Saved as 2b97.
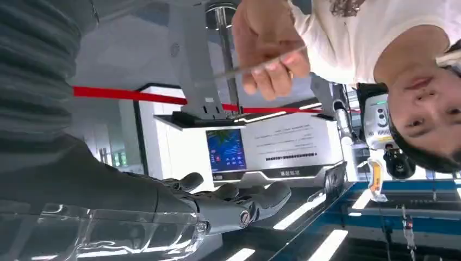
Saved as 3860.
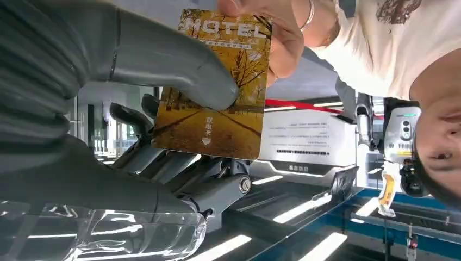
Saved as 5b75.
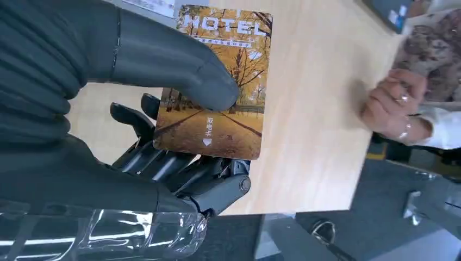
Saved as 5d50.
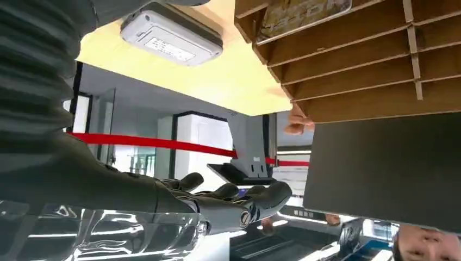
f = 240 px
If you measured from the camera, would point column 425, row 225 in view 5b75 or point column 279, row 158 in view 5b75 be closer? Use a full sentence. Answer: Out of point column 425, row 225 in view 5b75 and point column 279, row 158 in view 5b75, closest to the camera is point column 279, row 158 in view 5b75.
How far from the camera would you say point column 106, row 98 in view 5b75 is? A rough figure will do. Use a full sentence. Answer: The range from the camera to point column 106, row 98 in view 5b75 is 0.2 m.
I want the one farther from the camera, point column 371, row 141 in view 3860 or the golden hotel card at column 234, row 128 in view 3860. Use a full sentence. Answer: For point column 371, row 141 in view 3860 versus the golden hotel card at column 234, row 128 in view 3860, the deeper object is point column 371, row 141 in view 3860.
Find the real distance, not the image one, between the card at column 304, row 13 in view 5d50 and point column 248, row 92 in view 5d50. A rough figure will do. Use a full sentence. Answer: The straight-line distance between the card at column 304, row 13 in view 5d50 and point column 248, row 92 in view 5d50 is 0.5 m.
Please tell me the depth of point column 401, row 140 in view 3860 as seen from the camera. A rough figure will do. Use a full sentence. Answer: Looking through the camera, point column 401, row 140 in view 3860 is about 1.5 m away.
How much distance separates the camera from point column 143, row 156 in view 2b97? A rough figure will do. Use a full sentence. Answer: Point column 143, row 156 in view 2b97 lies at roughly 3.6 m from the camera.
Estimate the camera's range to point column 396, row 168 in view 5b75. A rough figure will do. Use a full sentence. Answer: From where the picture was taken, point column 396, row 168 in view 5b75 is about 2.4 m away.
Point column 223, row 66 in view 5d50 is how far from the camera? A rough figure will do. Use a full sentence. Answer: In camera coordinates, point column 223, row 66 in view 5d50 has a depth of 0.4 m.
